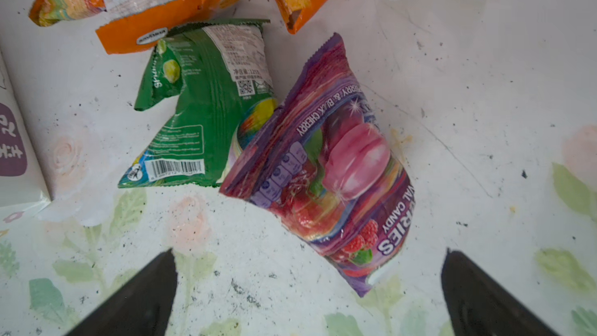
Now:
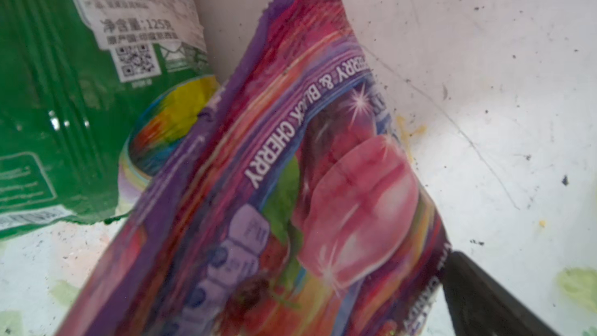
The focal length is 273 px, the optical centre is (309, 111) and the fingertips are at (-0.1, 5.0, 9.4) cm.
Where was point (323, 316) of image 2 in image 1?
[334, 211]
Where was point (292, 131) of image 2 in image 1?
[318, 116]
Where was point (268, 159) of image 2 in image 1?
[307, 126]
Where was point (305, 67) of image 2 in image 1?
[326, 89]
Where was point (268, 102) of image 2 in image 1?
[307, 103]
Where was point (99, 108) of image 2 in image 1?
[230, 107]
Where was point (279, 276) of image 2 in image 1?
[311, 183]
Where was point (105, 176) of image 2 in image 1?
[225, 145]
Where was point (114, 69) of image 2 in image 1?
[237, 90]
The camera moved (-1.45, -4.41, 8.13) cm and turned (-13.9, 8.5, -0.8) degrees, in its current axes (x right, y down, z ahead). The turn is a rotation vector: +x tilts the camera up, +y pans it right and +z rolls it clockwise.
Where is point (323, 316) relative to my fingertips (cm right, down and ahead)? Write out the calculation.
Match in image 1: (334, 211)
Lens distortion: small
Without the rotation = (334, 211) rotated by (13.9, -8.5, 0.8) degrees = (292, 141)
Shift in y = 141 - 316 = -175 px
Pixels from centre = 141 - 111 = 30 px
Depth = (focal length * move down - pixels from centre * move ahead) / shift = (273 * (-4.41) - 30 * 8.13) / (-175) = (-1203.93 - 243.9) / (-175) = -1447.83 / (-175) = 8.3 cm
Right of the camera ~ 0.4 cm
Down from the camera ~ 5.8 cm
Offset = (right, down, depth) - fingertips = (0.4, 5.8, 8.3) - (-0.1, 5.0, 9.4) = (0.5, 0.8, -1.1) cm
Between the fingers? yes
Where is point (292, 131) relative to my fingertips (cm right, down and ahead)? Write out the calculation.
Match in image 1: (318, 116)
Lens distortion: small
Without the rotation = (318, 116) rotated by (13.9, -8.5, 0.8) degrees = (277, 48)
Shift in y = 48 - 131 = -83 px
Pixels from centre = 48 - 111 = -63 px
Depth = (focal length * move down - pixels from centre * move ahead) / shift = (273 * (-4.41) - (-63) * 8.13) / (-83) = (-1203.93 - (-512.19)) / (-83) = -691.74 / (-83) = 8.3 cm
Right of the camera = (x - centre x) * depth / focal length = (292 - 309) * 8.3 / 273 = -0.5 cm
Down from the camera = (y - centre y) * depth / focal length = (131 - 111) * 8.3 / 273 = 0.6 cm
Offset = (right, down, depth) - fingertips = (-0.5, 0.6, 8.3) - (-0.1, 5.0, 9.4) = (-0.4, -4.4, -1.1) cm
Between the fingers? no
